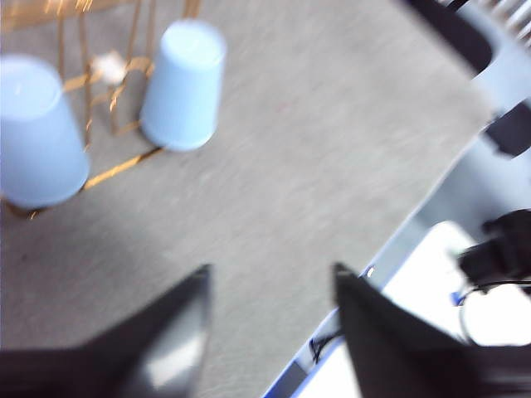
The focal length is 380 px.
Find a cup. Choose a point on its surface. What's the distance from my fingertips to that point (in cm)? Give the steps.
Where the fingertips would meet: pixel (271, 275), depth ≈ 13.3 cm
Cup: pixel (181, 101), depth ≈ 37.9 cm
Ahead = object depth - fingertip depth = 37.9 - 13.3 = 24.6 cm
Right of the fingertips ≈ -9.1 cm
Down from the fingertips ≈ -12.5 cm
Straight-line distance = √(ahead² + right² + down²) = √(24.6² + (-9.1)² + (-12.5)²) = 29.1 cm
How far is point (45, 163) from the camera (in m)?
0.32
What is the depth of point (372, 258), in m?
0.50
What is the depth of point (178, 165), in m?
0.47
